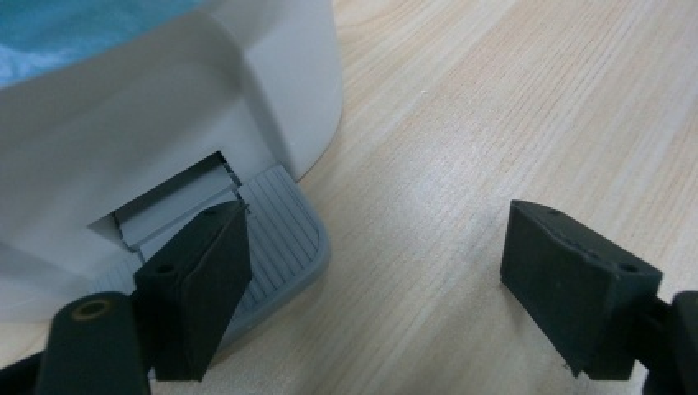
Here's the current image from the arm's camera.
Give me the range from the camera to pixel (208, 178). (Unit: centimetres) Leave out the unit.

11.9

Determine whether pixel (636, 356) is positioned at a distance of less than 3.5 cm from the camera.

no

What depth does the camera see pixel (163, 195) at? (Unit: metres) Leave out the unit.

0.114

